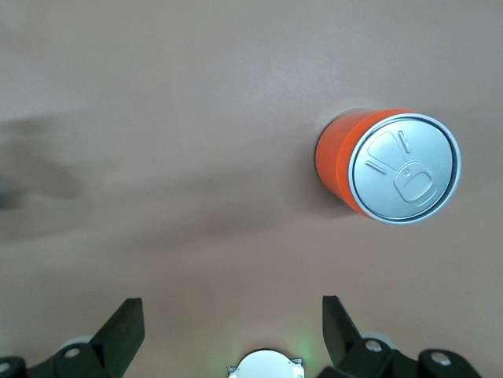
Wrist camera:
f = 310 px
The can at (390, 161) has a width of 165 millimetres.
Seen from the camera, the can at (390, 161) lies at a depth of 432 millimetres.
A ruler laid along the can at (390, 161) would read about 238 millimetres.
